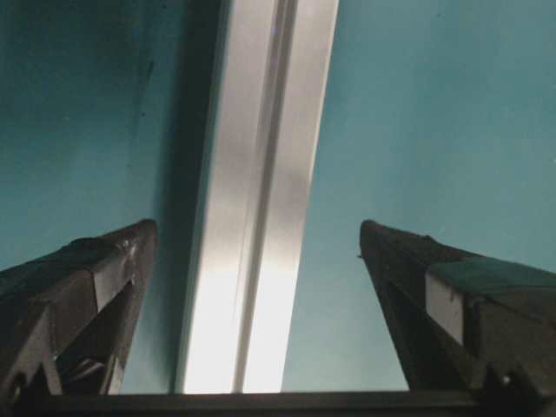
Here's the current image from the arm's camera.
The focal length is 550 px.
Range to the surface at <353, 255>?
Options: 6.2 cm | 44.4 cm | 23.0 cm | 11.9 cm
23.0 cm
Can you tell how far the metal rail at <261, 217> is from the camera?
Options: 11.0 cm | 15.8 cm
15.8 cm
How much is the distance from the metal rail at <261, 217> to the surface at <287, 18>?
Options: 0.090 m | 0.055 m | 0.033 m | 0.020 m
0.055 m
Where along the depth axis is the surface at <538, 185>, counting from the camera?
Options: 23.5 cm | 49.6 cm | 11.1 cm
23.5 cm
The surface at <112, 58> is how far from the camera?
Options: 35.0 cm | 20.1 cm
20.1 cm
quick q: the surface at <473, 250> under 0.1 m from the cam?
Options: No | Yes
No
